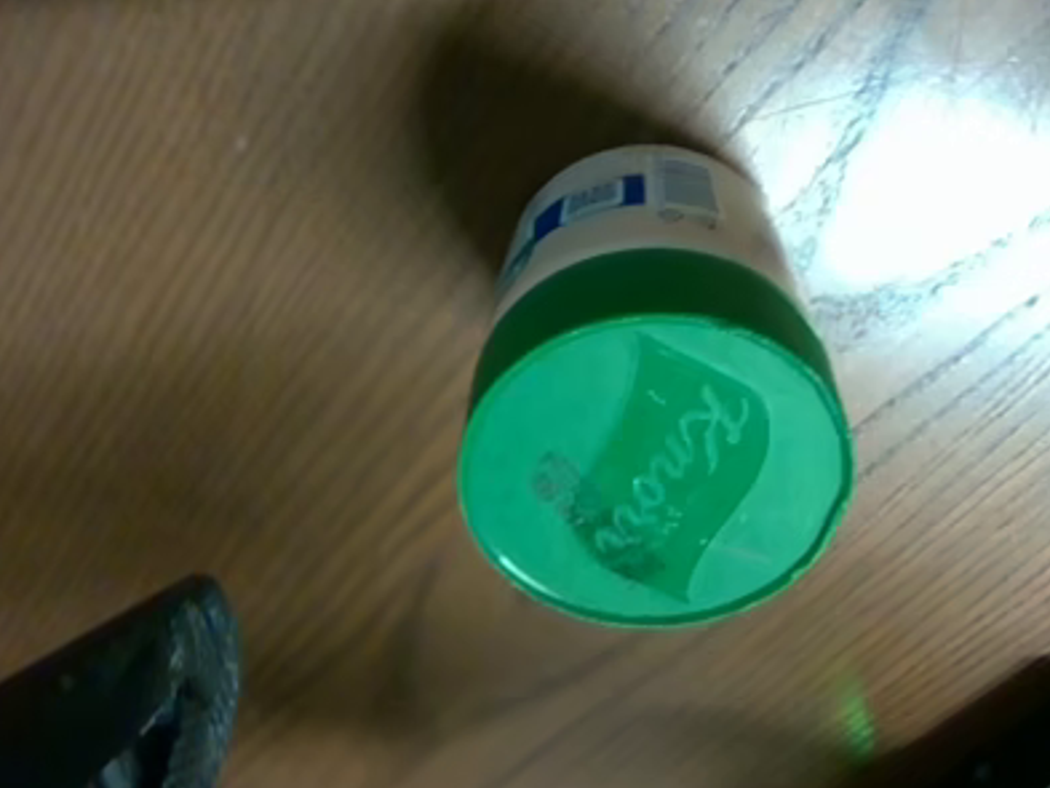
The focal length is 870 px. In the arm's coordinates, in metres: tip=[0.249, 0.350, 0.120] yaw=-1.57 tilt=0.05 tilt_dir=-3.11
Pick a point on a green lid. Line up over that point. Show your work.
Green lid: pixel (653, 471)
Where the gripper would land: (657, 415)
Error right in the image ~ -0.001 m
Error up in the image ~ -0.011 m
Image right, in the arm's axes = (cos(yaw), sin(yaw)) = (cos(-1.57), sin(-1.57)) = (0.001, -1.000)
Image up, in the arm's axes = (-sin(yaw), cos(yaw)) = (1.000, 0.001)
Move = error right * image right + error up * image up = -0.001 * (0.001, -1.000) + (-0.011) * (1.000, 0.001) = (-0.011, 0.001) m
Target = tip + move = (0.249, 0.350) + (-0.011, 0.001) = (0.238, 0.351) m
Distance to move = sqrt((-0.011)**2 + 0.001**2) = 0.011 m
Already lined up (within 0.02 m)? 0.011 < 0.02, so yes
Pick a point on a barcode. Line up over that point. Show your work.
Barcode: pixel (687, 182)
Where the gripper would land: (657, 415)
Error right in the image ~ 0.005 m
Error up in the image ~ 0.020 m
Image right, in the arm's axes = (cos(yaw), sin(yaw)) = (cos(-1.57), sin(-1.57)) = (0.001, -1.000)
Image up, in the arm's axes = (-sin(yaw), cos(yaw)) = (1.000, 0.001)
Move = error right * image right + error up * image up = 0.005 * (0.001, -1.000) + 0.020 * (1.000, 0.001) = (0.020, -0.005) m
Target = tip + move = (0.249, 0.350) + (0.020, -0.005) = (0.269, 0.345) m
Distance to move = sqrt(0.020**2 + (-0.005)**2) = 0.021 m
Already lined up (within 0.02 m)? 0.021 >= 0.02, so no
